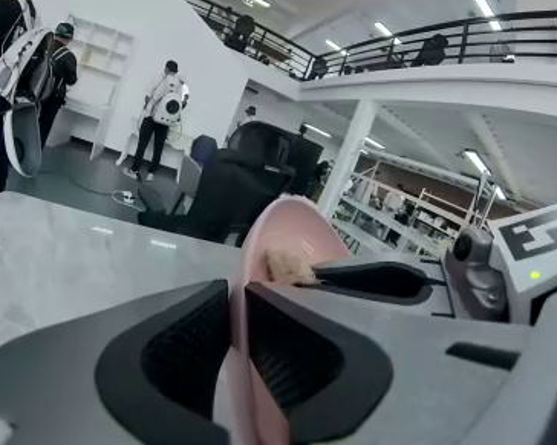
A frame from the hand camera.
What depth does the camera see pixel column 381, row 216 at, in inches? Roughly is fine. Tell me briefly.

Pixel column 381, row 216 sits 136 inches from the camera.

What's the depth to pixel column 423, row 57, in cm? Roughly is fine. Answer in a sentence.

In camera coordinates, pixel column 423, row 57 has a depth of 283 centimeters.

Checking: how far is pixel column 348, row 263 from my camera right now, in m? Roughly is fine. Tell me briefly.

Pixel column 348, row 263 is at a depth of 0.18 meters.

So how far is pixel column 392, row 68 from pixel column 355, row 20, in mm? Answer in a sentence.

The actual distance between pixel column 392, row 68 and pixel column 355, row 20 is close to 3124 millimeters.

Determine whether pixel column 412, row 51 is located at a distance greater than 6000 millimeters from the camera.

no

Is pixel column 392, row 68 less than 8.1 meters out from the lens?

yes

